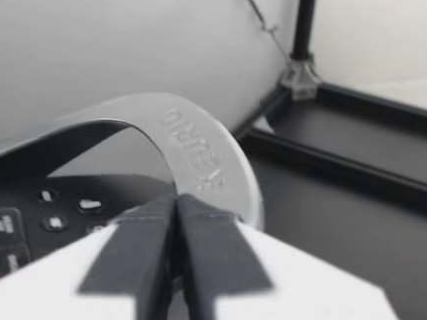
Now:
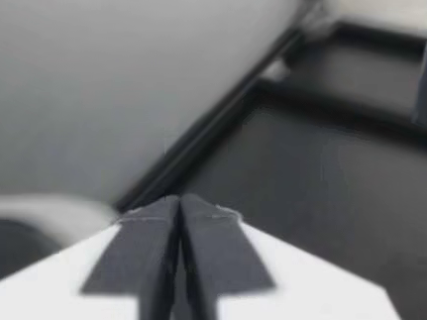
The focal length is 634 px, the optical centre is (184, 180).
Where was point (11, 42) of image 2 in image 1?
[60, 57]
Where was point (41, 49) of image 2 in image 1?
[83, 67]
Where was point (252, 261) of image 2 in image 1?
on the gripper
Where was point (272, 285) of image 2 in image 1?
on the gripper
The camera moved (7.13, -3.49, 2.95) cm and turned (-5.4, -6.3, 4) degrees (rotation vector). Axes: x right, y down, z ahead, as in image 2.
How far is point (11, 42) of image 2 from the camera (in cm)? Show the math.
Same point in image 1: (60, 57)
Lens distortion: small
Without the rotation = (60, 57) rotated by (5.4, 6.3, -4) degrees = (119, 3)
Shift in x = 119 - 11 = 108 px
Pixels from centre = 119 - 184 = -65 px
Depth = (focal length * move right - pixels from centre * move ahead) / shift = (634 * 7.13 - (-65) * 2.95) / 108 = (4520.42 - (-191.75)) / 108 = 4712.17 / 108 = 43.6 cm
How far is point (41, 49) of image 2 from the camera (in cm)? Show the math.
Same point in image 1: (83, 67)
Lens distortion: small
Without the rotation = (83, 67) rotated by (5.4, 6.3, -4) degrees = (142, 11)
Shift in x = 142 - 41 = 101 px
Pixels from centre = 142 - 184 = -42 px
Depth = (focal length * move right - pixels from centre * move ahead) / shift = (634 * 7.13 - (-42) * 2.95) / 101 = (4520.42 - (-123.9)) / 101 = 4644.32 / 101 = 46.0 cm
